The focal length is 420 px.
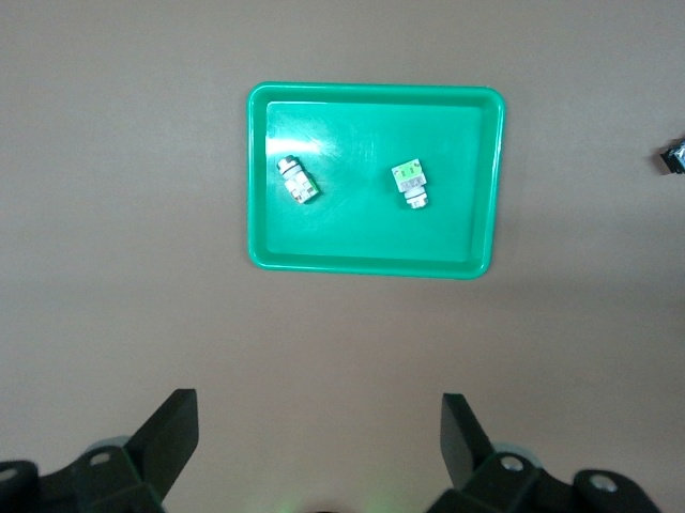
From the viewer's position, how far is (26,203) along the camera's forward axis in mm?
617

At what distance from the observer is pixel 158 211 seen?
60.8 cm

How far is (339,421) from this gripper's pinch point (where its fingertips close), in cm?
53.3

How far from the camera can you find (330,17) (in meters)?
0.543

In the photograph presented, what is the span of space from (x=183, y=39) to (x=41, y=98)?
0.741ft

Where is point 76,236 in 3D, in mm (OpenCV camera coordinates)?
(-408, -37, 623)

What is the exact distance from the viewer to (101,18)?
55.9cm

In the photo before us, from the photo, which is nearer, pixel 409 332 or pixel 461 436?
pixel 461 436

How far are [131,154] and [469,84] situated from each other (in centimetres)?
48.3

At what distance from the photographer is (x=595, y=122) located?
551 mm

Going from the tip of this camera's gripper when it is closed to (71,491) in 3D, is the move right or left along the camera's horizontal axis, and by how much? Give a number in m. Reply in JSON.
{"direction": "left", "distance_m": 0.054}

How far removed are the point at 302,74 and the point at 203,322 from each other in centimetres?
39.1

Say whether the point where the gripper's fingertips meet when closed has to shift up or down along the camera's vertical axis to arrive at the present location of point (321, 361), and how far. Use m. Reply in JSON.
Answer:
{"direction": "down", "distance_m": 0.094}

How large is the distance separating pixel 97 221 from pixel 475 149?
0.559 metres

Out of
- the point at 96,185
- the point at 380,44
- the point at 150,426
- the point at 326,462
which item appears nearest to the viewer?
the point at 150,426

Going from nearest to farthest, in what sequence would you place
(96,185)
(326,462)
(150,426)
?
1. (150,426)
2. (96,185)
3. (326,462)

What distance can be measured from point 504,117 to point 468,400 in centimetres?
41.8

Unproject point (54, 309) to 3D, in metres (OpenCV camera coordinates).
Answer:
(-0.461, 0.077, 0.649)

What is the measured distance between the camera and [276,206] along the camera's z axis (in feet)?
1.962

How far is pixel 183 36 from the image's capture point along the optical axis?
55.8cm

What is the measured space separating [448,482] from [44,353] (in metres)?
0.690

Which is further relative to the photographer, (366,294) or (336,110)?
(366,294)

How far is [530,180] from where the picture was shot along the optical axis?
0.571m

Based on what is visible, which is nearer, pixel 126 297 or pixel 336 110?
pixel 336 110

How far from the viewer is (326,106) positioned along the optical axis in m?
0.566

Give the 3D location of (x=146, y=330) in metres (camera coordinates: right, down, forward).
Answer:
(-0.314, 0.110, 0.648)

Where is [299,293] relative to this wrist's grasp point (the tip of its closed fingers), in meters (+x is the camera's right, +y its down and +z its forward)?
(-0.060, -0.014, 0.458)
